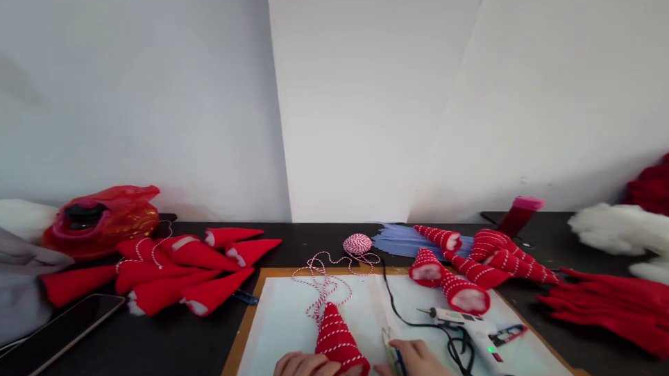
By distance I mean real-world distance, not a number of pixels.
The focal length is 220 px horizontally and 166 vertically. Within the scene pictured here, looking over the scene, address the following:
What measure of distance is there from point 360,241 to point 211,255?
1.264ft

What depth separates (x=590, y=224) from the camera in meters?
0.670

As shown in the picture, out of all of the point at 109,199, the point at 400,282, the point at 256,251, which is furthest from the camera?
the point at 109,199

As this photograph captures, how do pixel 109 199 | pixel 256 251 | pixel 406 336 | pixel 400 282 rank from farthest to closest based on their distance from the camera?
pixel 109 199, pixel 256 251, pixel 400 282, pixel 406 336

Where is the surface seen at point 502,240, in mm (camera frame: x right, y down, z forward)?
(484, 202, 591)

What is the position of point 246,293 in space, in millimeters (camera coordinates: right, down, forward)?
(-193, 307, 444)

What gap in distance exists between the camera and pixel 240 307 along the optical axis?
410mm

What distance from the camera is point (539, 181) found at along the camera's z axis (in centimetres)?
87.8

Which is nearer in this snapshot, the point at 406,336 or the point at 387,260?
the point at 406,336

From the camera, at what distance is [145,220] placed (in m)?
0.649

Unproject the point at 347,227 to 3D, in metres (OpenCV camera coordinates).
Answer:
(0.046, 0.185, 0.746)

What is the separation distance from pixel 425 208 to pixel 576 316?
53.4 cm

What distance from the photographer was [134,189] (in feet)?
2.280

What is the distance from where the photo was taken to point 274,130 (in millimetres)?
627

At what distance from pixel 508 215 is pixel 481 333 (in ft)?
1.773

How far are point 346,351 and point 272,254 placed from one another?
1.228 ft

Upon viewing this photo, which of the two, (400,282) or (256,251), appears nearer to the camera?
(400,282)

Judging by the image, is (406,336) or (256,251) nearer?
(406,336)

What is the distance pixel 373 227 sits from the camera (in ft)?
2.401

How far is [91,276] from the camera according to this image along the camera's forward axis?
0.455 metres

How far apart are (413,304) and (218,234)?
534 millimetres

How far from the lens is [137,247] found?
0.515 meters

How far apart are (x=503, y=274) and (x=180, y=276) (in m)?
0.720
